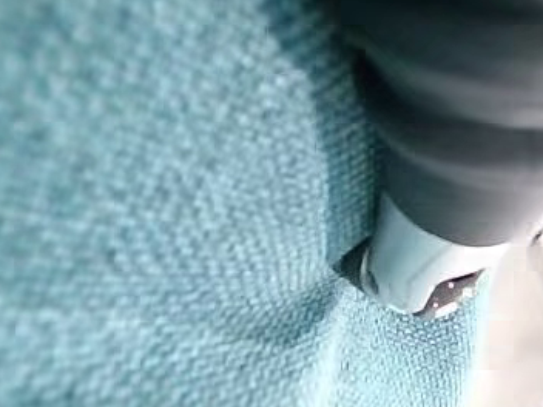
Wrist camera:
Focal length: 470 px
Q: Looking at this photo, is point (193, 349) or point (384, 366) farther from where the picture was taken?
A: point (384, 366)
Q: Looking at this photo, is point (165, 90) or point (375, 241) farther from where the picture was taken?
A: point (375, 241)
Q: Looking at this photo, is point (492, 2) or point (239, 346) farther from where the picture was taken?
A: point (239, 346)
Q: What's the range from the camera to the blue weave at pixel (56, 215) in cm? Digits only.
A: 7.3
